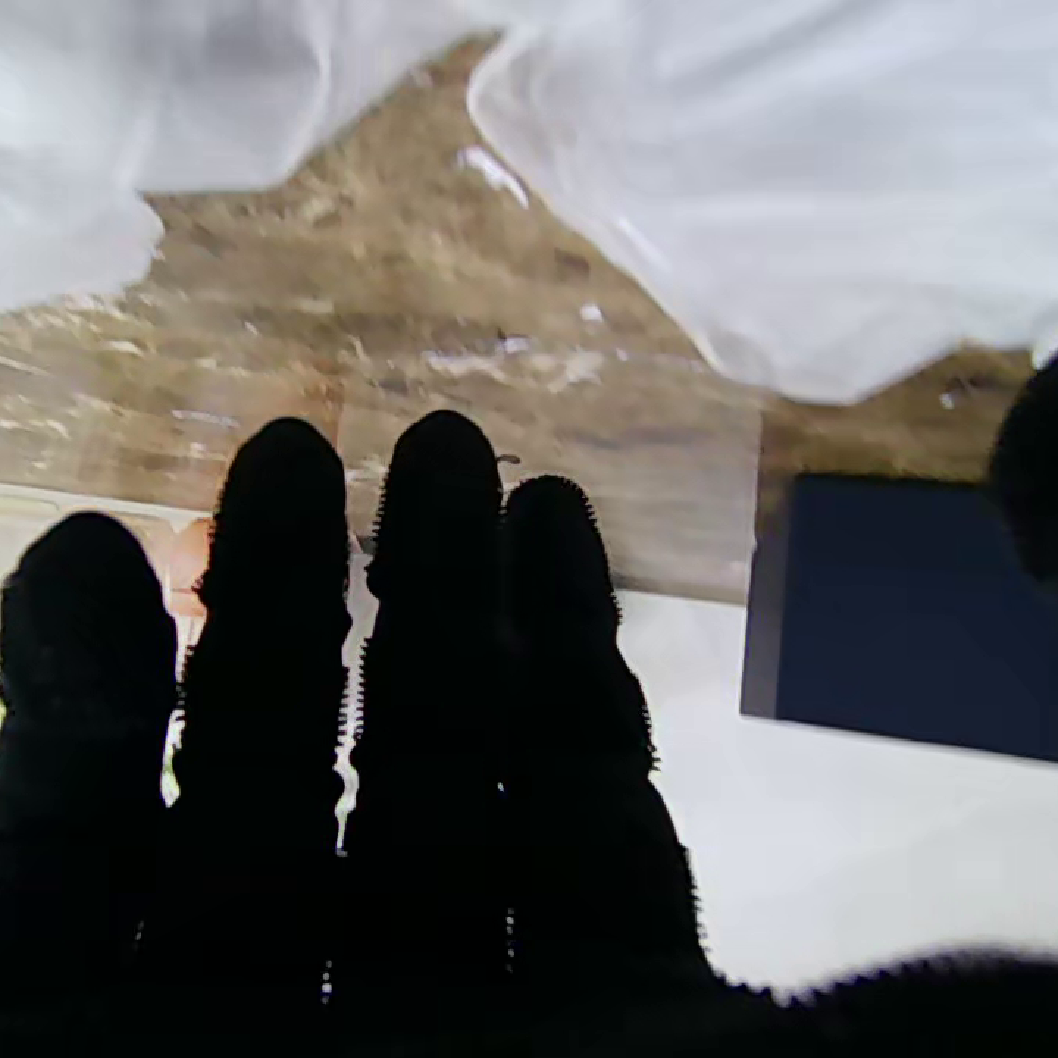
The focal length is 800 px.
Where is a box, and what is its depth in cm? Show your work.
Position in the image: (908, 616)
Opposite edges: (906, 739), (939, 481)
Span in pixels = √((939 - 906)² + (739 - 481)²) = 260 px
Real span ≈ 7.5 cm
Depth = focal length × real span / span in pixels = 800 × 7.5 / 260 = 23.1 cm
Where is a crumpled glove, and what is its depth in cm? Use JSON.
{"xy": [892, 177], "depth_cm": 11.3}
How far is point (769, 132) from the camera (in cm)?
10.8
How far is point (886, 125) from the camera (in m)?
0.104
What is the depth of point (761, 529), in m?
0.333
